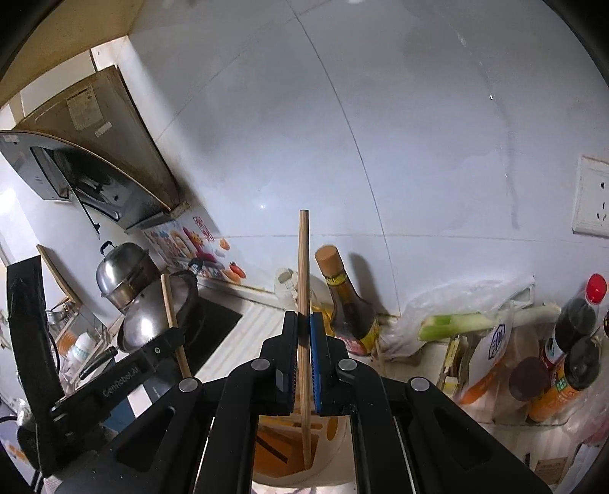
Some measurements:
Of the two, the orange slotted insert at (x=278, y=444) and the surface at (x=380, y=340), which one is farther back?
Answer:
the surface at (x=380, y=340)
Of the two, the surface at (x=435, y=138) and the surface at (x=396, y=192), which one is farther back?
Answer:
the surface at (x=396, y=192)
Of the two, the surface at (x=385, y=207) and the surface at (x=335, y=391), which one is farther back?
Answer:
the surface at (x=385, y=207)
